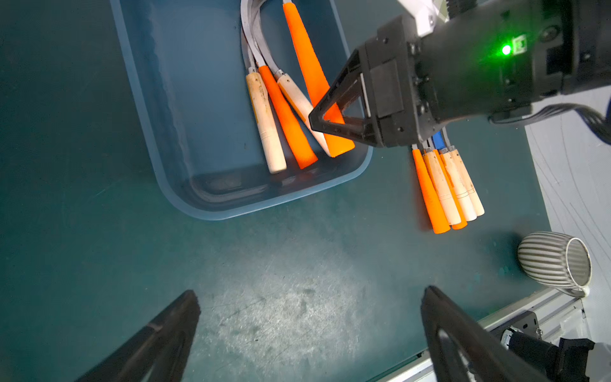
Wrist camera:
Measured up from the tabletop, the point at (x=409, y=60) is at 208 millimeters.
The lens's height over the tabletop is 293 millimeters.
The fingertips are 198 millimeters off the tabletop.
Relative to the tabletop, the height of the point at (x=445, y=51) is 218 millimeters.
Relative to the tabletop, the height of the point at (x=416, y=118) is 206 millimeters.
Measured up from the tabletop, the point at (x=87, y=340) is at 0 millimeters.
